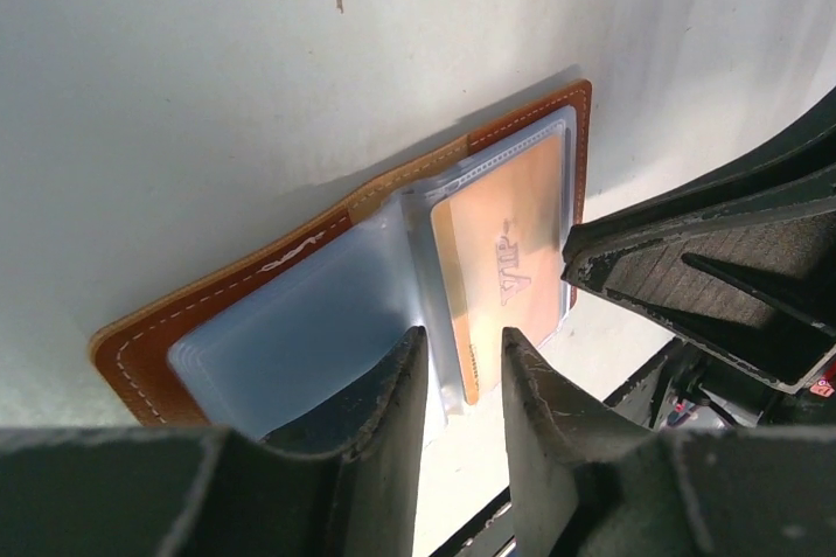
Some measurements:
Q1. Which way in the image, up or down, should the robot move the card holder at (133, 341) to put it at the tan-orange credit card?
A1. up

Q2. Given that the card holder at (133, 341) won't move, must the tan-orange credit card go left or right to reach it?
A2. left

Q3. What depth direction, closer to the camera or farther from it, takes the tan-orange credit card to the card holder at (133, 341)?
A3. closer

